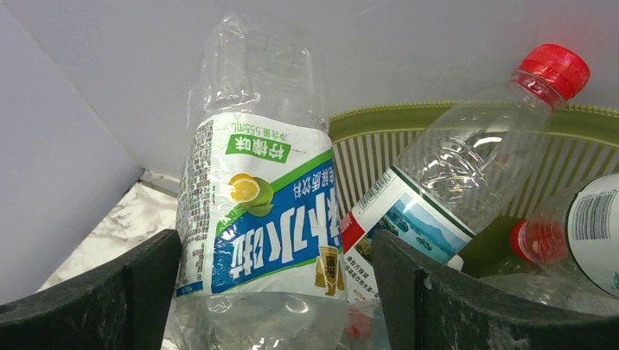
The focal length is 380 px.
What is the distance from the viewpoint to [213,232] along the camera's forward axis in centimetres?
12.6

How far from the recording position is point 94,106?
64.5cm

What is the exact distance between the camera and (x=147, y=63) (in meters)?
0.445

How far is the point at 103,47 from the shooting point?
469 mm

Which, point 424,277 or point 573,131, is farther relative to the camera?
point 573,131

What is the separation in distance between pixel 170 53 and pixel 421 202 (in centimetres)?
33.5

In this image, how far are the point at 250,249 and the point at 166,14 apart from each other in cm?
31.7

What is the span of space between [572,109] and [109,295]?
0.741ft

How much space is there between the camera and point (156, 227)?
2.074 ft

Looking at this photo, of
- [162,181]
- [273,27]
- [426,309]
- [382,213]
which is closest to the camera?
[426,309]

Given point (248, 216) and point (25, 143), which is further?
point (25, 143)

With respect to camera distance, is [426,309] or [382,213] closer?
[426,309]

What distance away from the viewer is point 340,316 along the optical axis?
0.419 ft

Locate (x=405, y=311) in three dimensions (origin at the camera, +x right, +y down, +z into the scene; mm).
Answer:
(27, 39, 107)

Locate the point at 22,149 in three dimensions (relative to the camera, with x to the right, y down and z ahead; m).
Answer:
(-0.462, -0.040, 0.576)

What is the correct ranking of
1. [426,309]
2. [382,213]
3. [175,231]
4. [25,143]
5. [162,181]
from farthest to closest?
[162,181]
[25,143]
[382,213]
[175,231]
[426,309]

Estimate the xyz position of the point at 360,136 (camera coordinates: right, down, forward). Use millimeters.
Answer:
(36, -27, 267)

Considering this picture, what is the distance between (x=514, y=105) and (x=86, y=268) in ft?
2.163

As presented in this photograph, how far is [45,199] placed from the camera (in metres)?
0.621

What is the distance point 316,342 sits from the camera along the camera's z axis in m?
0.125

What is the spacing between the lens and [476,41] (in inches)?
9.10

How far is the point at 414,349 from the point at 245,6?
0.282 meters

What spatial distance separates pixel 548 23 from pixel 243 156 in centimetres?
18.1
